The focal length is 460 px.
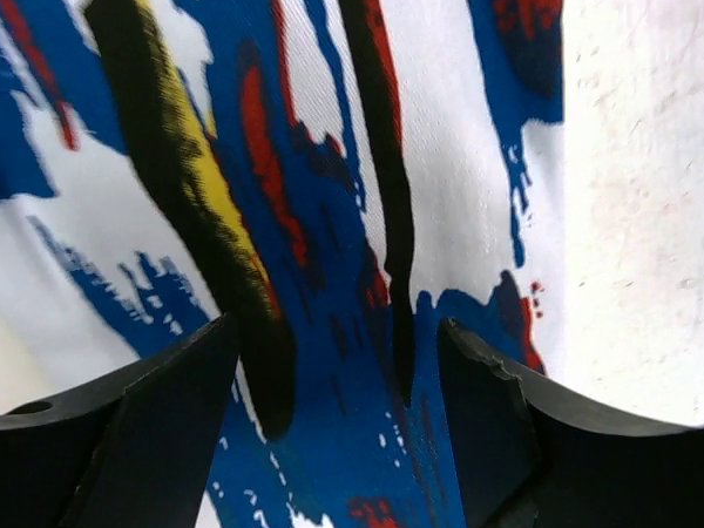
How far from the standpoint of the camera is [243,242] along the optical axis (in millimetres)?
147

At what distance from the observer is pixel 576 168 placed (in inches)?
5.80

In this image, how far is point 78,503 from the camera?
6.5 centimetres

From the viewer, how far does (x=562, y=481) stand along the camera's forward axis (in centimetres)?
6.1

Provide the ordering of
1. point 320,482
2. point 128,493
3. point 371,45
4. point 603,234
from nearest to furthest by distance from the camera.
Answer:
point 128,493 → point 371,45 → point 603,234 → point 320,482

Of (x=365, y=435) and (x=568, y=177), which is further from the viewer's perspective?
(x=365, y=435)

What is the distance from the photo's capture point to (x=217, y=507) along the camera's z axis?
186mm

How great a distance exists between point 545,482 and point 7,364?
18.4cm

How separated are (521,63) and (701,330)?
123 millimetres

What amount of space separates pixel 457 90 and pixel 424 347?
0.280 feet

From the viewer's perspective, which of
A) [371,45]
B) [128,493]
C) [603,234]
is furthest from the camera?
[603,234]

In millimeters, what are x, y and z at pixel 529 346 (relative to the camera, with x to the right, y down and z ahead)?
(65, 30, 166)

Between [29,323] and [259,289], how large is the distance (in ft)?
0.276

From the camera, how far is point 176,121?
0.134 meters

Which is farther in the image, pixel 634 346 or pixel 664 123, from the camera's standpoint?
pixel 634 346

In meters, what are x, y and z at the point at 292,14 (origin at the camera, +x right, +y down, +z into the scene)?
(-0.016, -0.067, 0.125)

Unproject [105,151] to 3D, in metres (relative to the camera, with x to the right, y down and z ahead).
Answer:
(-0.074, -0.033, 0.138)

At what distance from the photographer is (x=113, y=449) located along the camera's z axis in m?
0.074

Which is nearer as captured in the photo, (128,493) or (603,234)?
(128,493)

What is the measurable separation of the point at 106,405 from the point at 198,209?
3.08 inches

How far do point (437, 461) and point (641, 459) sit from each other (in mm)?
149

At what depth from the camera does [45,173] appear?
14.0cm

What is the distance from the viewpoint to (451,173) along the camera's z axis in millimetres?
142
